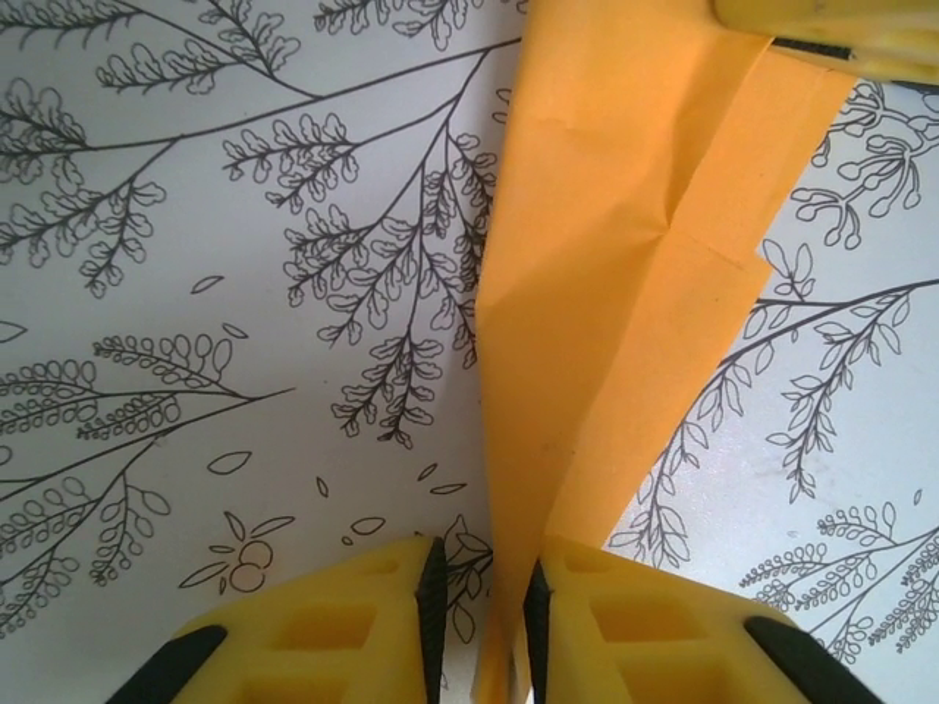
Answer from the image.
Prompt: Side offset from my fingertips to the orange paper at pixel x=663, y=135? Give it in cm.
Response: About 2.8 cm to the right.

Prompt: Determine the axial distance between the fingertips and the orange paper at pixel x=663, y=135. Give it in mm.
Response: Something like 28 mm.

